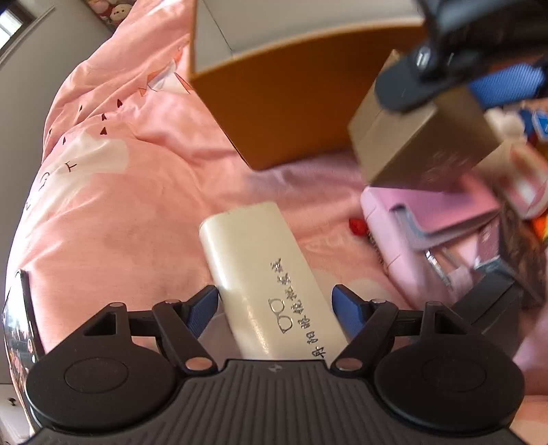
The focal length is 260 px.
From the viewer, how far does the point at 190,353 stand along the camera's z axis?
0.065 m

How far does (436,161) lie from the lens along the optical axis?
0.112m

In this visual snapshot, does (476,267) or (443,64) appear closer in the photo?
(443,64)

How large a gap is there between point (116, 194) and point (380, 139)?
215mm

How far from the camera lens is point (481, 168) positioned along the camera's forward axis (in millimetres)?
156

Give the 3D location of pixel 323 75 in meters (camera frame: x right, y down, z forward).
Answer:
(0.030, -0.096, 0.138)

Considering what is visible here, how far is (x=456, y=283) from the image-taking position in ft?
0.466

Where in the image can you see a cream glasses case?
[263,284]

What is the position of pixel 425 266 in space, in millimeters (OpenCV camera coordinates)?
(106, 27, 157)

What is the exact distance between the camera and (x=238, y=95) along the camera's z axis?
0.475 ft

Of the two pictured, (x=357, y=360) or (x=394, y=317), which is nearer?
(x=357, y=360)

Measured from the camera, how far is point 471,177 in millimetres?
155

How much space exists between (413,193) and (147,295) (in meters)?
0.207

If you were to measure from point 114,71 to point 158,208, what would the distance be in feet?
1.131

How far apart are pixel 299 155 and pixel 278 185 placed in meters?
0.033

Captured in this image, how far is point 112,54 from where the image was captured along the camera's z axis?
317 mm

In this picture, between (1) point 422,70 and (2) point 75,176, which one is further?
(2) point 75,176

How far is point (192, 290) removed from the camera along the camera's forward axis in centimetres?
17.8
